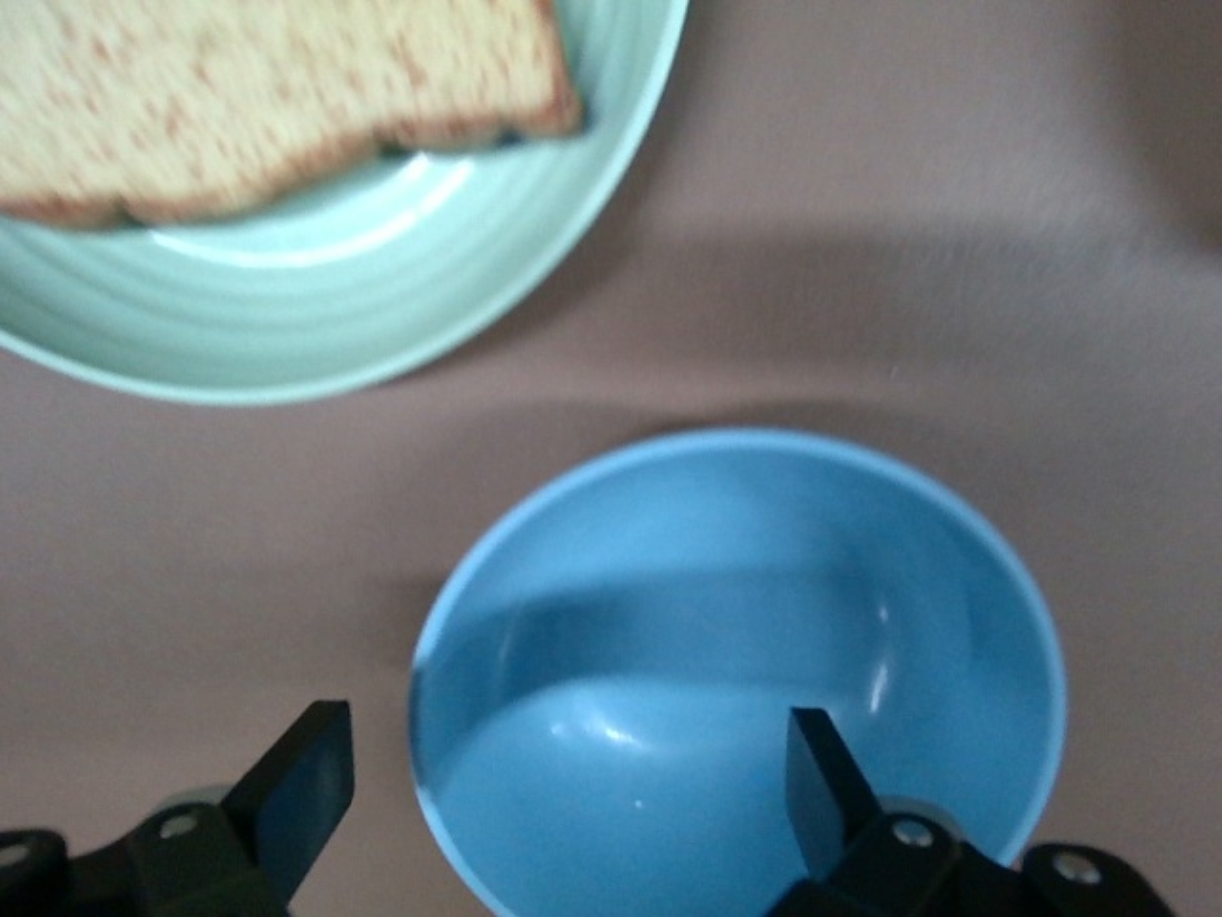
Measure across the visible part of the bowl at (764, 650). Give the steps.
Real span ≈ 13.1 cm
Opposite edges: (413, 673), (1062, 673)
Apparent span = 1062 - 413 = 649 px
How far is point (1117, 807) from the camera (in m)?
0.22
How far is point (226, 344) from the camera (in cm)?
17.1
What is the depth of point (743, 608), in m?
0.20
